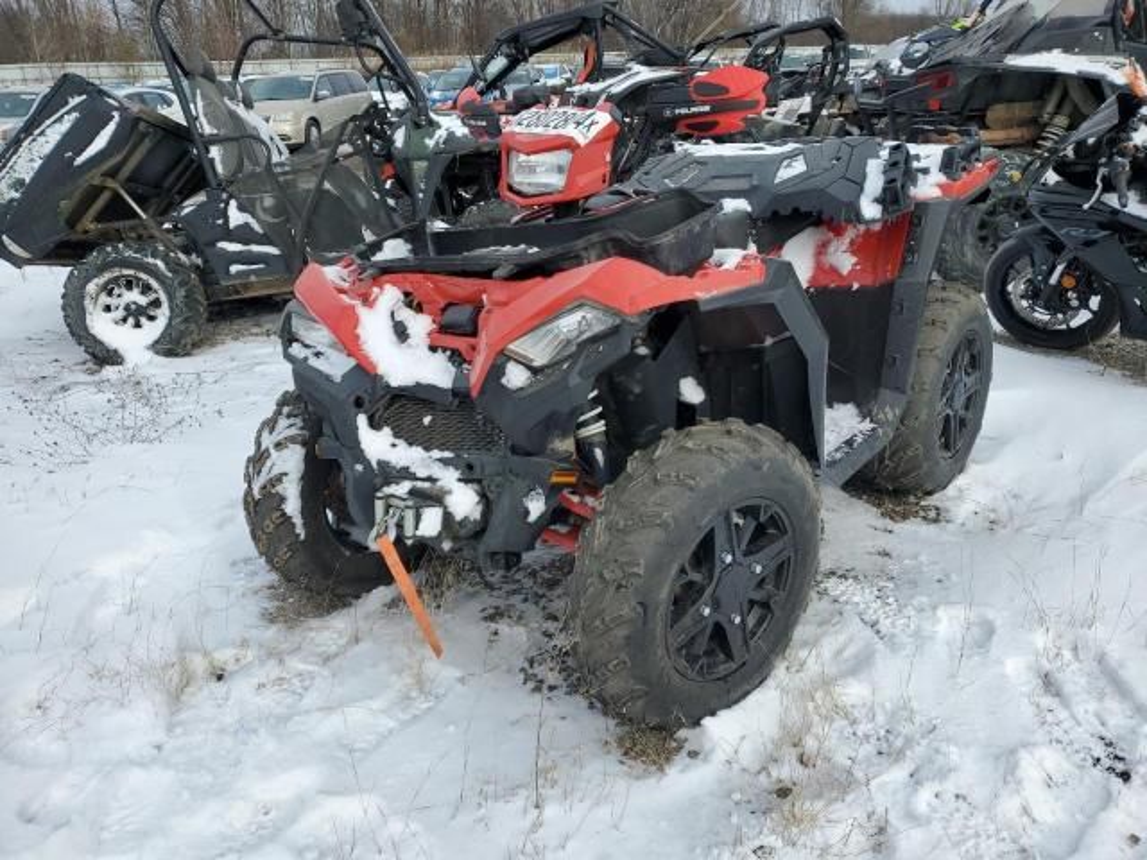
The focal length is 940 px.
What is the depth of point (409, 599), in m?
2.463
